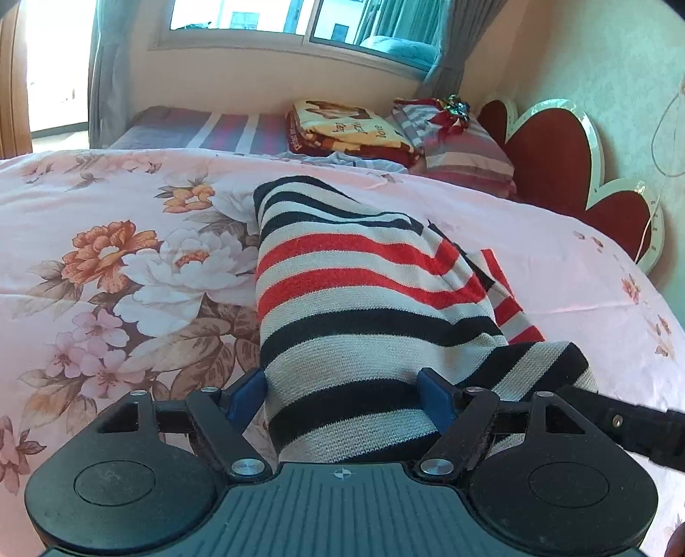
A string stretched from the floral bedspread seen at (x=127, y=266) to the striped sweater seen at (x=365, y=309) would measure 208 millimeters.
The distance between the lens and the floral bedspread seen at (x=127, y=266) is 231 millimeters.
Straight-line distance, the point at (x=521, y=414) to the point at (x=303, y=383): 87 millimeters.
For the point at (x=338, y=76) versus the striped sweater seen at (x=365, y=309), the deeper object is the point at (x=338, y=76).
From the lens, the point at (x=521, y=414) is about 82 millimeters away.
